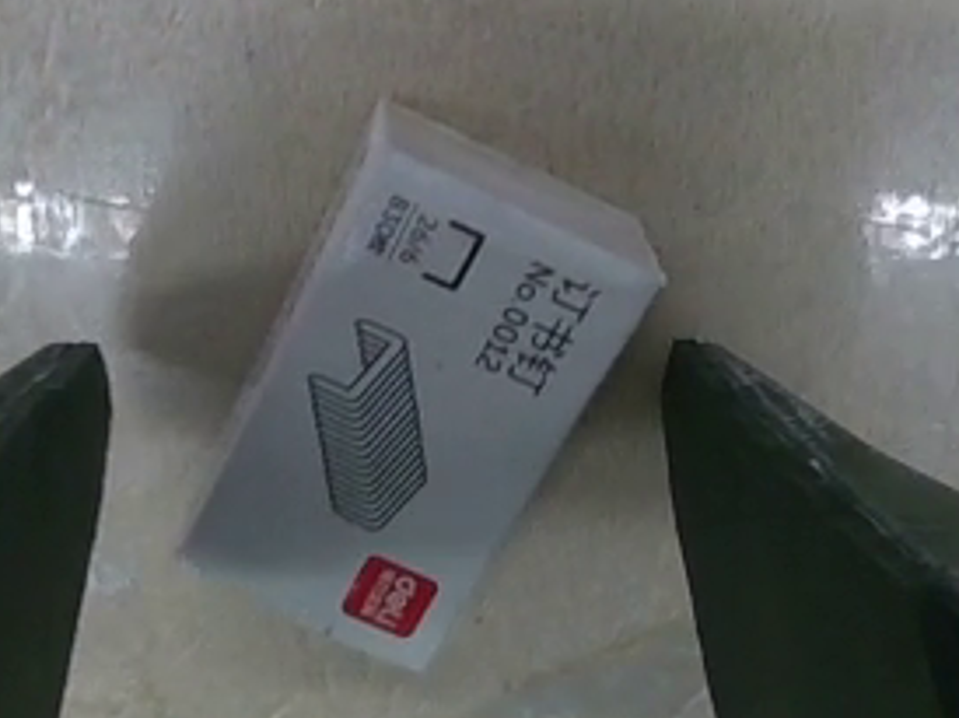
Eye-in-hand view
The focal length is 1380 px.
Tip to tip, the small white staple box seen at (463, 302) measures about 0.055 m.
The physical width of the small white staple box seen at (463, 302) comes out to 0.031 m.
